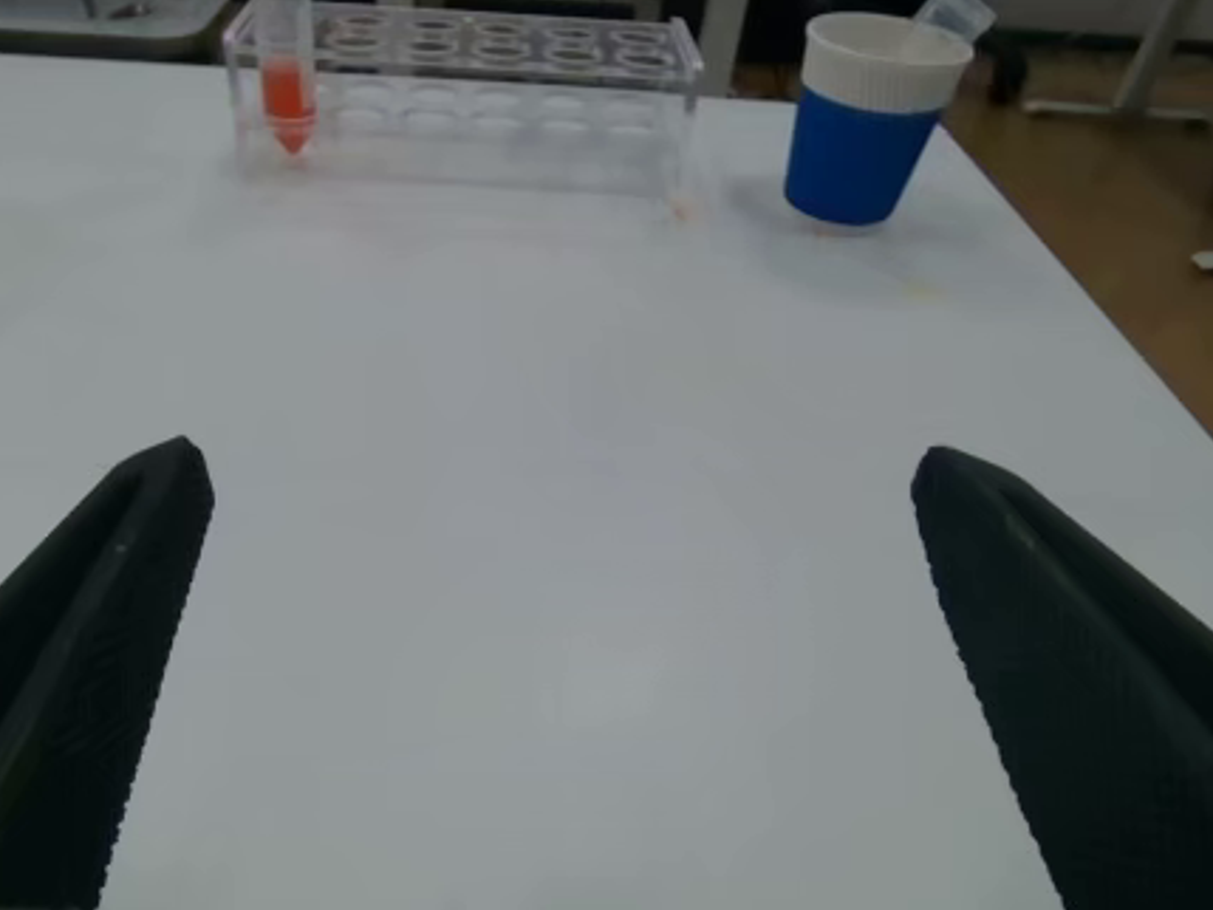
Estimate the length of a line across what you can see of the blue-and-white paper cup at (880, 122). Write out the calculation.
Physical span ≈ 6.3 cm
Endpoints: (799, 111), (930, 129)
Span in the image = sqrt((930 - 799)^2 + (129 - 111)^2) = 132 px
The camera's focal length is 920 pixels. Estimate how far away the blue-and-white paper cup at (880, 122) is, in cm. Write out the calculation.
Depth = focal length * physical span / span in the image = 920 * 6.3 / 132 = 43.9 cm
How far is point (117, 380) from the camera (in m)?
0.37
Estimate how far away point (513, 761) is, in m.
0.26
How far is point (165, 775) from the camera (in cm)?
24.8
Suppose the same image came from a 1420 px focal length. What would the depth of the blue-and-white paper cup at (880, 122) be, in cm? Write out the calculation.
Depth = focal length * physical span / span in the image = 1420 * 6.3 / 132 = 67.8 cm
